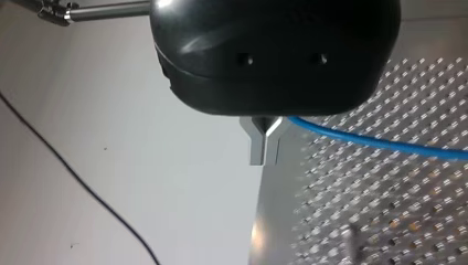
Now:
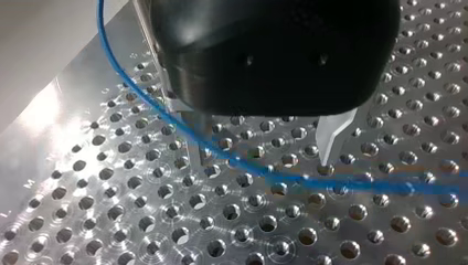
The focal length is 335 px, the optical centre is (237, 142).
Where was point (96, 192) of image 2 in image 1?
out of view
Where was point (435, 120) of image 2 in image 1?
out of view
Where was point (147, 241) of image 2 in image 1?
out of view
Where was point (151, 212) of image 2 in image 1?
out of view
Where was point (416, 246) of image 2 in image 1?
out of view
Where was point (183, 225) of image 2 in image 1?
out of view
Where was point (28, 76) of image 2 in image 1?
[229, 237]
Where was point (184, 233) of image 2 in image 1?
out of view
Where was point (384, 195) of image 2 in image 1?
out of view
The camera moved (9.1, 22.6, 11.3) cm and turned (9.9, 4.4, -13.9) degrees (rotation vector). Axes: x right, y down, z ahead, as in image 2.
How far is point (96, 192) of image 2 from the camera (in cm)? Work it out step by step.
Same point in image 1: out of view, so can't triangulate
Depth by eye ≈ 19.3 cm
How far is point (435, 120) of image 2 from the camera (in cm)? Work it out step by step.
Same point in image 1: out of view, so can't triangulate
Depth by eye ≈ 19.5 cm
